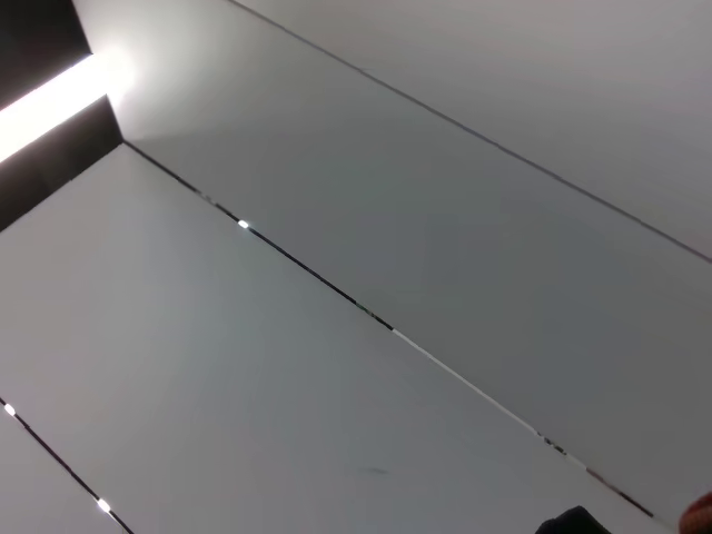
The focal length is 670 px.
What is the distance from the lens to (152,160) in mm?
1128

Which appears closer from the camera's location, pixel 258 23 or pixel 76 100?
pixel 258 23

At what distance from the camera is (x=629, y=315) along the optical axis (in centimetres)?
63.7

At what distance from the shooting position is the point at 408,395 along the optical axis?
2.984ft

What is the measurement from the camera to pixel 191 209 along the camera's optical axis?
1.079m

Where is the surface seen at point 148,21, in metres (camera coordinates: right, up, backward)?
(-0.264, 0.303, -0.837)

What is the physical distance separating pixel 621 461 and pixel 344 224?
439 millimetres

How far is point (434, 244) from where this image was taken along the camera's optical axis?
76.2 cm

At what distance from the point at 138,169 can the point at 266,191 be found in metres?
0.306

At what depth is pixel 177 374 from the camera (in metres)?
0.922

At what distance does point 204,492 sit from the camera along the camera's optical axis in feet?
2.745

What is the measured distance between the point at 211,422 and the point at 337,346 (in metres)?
0.196

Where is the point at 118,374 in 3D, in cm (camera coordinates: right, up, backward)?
(-33.3, -14.5, -92.1)

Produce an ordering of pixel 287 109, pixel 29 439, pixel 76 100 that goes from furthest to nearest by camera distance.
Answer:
pixel 76 100
pixel 29 439
pixel 287 109

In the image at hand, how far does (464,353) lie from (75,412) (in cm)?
51.6

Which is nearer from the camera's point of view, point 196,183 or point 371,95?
point 371,95

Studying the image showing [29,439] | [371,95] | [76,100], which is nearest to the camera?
[371,95]

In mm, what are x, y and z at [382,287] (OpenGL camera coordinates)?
(25, -27, -908)

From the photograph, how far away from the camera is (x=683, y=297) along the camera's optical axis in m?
0.579

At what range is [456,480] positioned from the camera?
85.0 centimetres

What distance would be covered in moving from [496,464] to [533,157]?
44.4 centimetres

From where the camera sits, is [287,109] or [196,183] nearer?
[287,109]

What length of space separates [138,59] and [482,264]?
548mm
